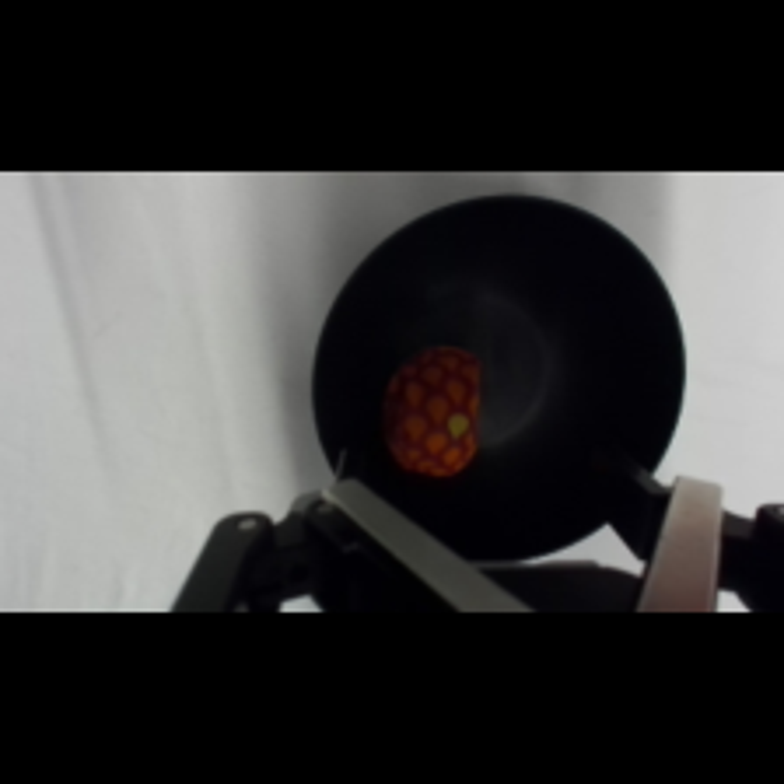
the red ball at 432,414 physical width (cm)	5
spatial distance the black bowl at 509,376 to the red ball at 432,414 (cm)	5
